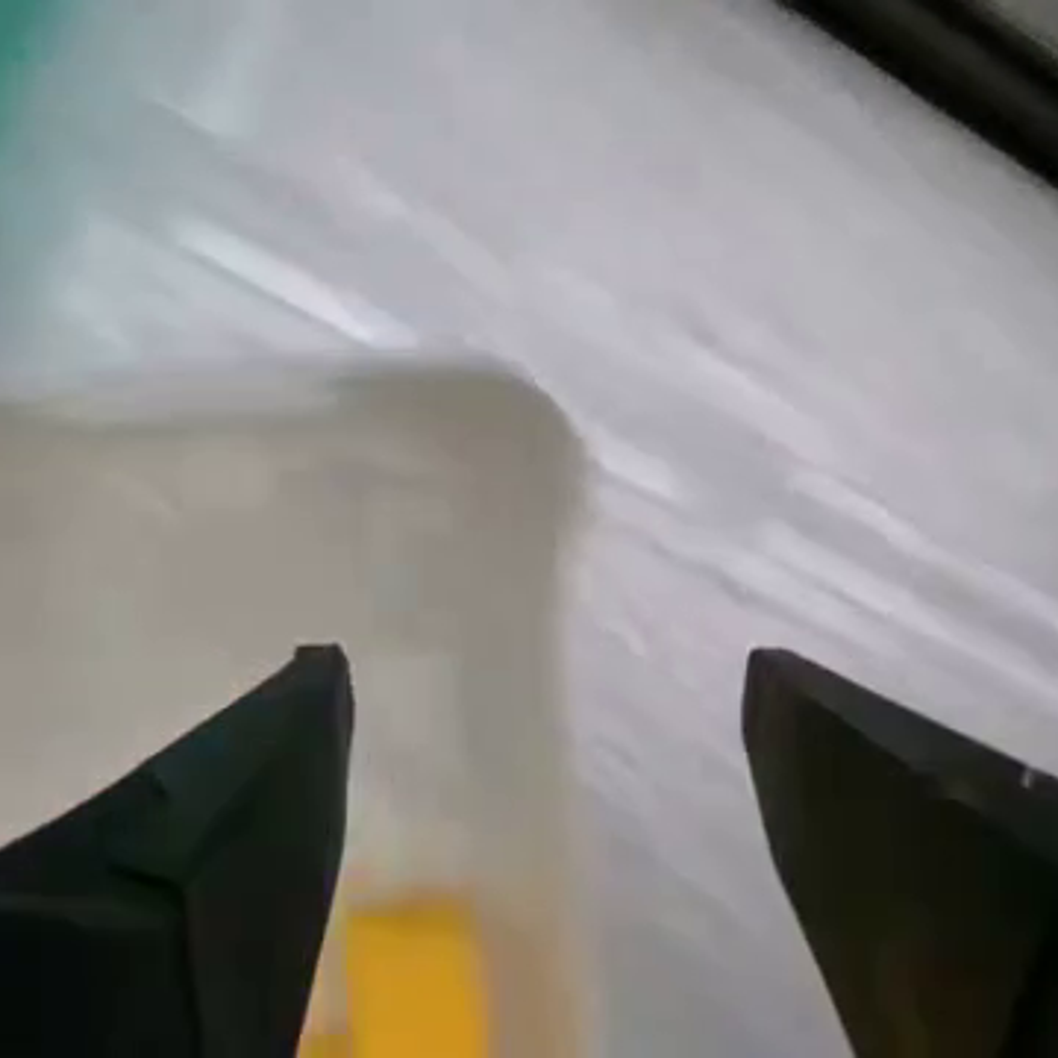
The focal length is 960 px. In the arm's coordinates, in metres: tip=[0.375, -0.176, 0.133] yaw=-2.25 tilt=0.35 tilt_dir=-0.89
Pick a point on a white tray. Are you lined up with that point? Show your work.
White tray: at (157, 427)
Where the gripper would land: (458, 589)
Error right in the picture ≈ -0.075 m
Error up in the picture ≈ 0.041 m
Picture right, in the arm's axes = (cos(yaw), sin(yaw)) = (cos(-2.25), sin(-2.25)) = (-0.628, -0.778)
Picture up, in the arm's axes = (-sin(yaw), cos(yaw)) = (0.778, -0.628)
Move = error right × picture right + error up × picture up = -0.075 × (-0.628, -0.778) + 0.041 × (0.778, -0.628) = (0.079, 0.033) m
New position = tip + move = (0.375, -0.176) + (0.079, 0.033) = (0.454, -0.143) m
Length of the move = √(0.079² + 0.033²) = 0.086 m
Lined up (within 0.02 m)? 0.086 ≥ 0.02, so no
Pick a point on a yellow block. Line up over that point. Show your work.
Yellow block: at (409, 985)
Where the gripper would land: (458, 589)
Error right in the picture ≈ -0.011 m
Error up in the picture ≈ -0.100 m
Picture right, in the arm's axes = (cos(yaw), sin(yaw)) = (cos(-2.25), sin(-2.25)) = (-0.628, -0.778)
Picture up, in the arm's axes = (-sin(yaw), cos(yaw)) = (0.778, -0.628)
Move = error right × picture right + error up × picture up = -0.011 × (-0.628, -0.778) + (-0.100) × (0.778, -0.628) = (-0.071, 0.071) m
New position = tip + move = (0.375, -0.176) + (-0.071, 0.071) = (0.304, -0.105) m
Length of the move = √((-0.071)² + 0.071²) = 0.100 m
Lined up already (within 0.02 m)? 0.100 ≥ 0.02, so no
